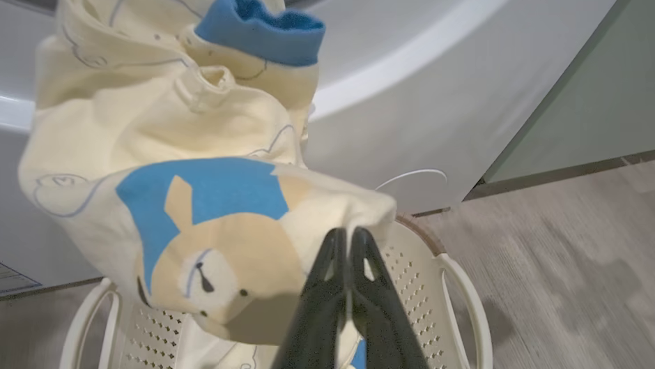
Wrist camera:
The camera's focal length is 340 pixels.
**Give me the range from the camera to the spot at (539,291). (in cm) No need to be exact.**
46 centimeters

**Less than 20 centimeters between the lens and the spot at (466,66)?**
No

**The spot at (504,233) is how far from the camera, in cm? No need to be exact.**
51 centimeters

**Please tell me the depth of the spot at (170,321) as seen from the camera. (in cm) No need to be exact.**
36 centimeters

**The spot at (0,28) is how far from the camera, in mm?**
183 millimeters

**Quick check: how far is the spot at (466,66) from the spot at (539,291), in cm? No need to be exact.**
37 centimeters

